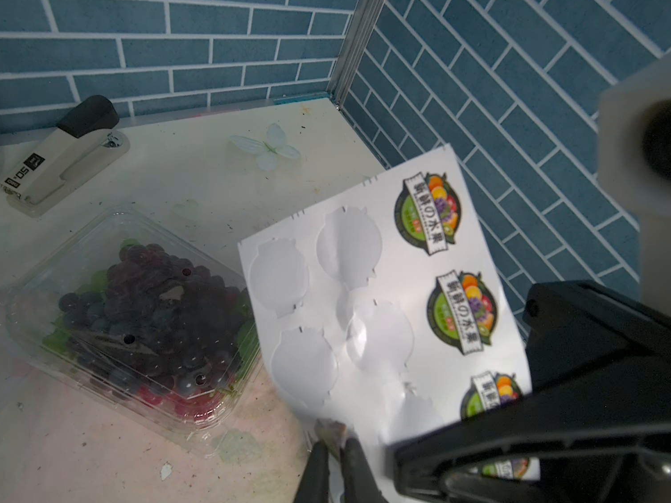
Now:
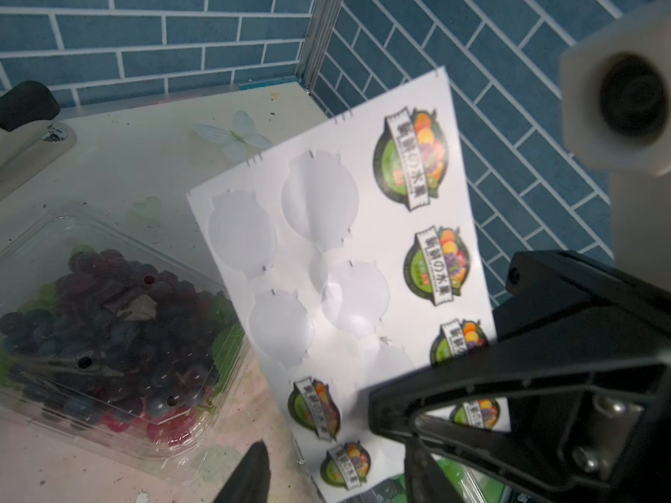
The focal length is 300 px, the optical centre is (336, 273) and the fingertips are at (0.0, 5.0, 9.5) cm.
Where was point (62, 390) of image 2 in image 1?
[110, 360]
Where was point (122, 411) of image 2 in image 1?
[157, 385]
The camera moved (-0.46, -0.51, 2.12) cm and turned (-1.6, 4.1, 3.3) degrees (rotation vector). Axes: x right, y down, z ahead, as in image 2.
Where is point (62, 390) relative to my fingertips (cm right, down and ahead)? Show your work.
Same point in image 1: (110, 360)
Lens distortion: small
Without the rotation = (110, 360) rotated by (1.6, -4.1, -3.3) degrees = (82, 370)
Disparity in x = 82 - 62 = 20 px
Pixels from centre = 82 - 336 = -254 px
Depth = (focal length * move right - pixels from centre * move ahead) / disparity = (300 * (-0.46) - (-254) * 2.12) / 20 = (-138 - (-538.48)) / 20 = 400.48 / 20 = 20.0 cm
Right of the camera ~ -18.3 cm
Down from the camera ~ 7.2 cm
From the fingertips = (right, down, depth) - fingertips = (-18.3, 7.2, 20.0) - (0.0, 5.0, 9.5) = (-18.3, 2.2, 10.5) cm
Between the fingers? no
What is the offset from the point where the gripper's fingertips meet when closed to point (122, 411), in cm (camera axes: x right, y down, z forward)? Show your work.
Same point in image 1: (157, 385)
Lens distortion: small
Without the rotation = (157, 385) rotated by (1.6, -4.1, -3.3) degrees = (136, 392)
Disparity in y = 392 - 411 = -19 px
Pixels from centre = 392 - 273 = 119 px
Depth = (focal length * move down - pixels from centre * move ahead) / disparity = (300 * (-0.51) - 119 * 2.12) / (-19) = (-153 - 252.28) / (-19) = -405.28 / (-19) = 21.3 cm
Right of the camera ~ -15.1 cm
Down from the camera ~ 9.2 cm
From the fingertips = (right, down, depth) - fingertips = (-15.1, 9.2, 21.3) - (0.0, 5.0, 9.5) = (-15.1, 4.2, 11.8) cm
Between the fingers? no
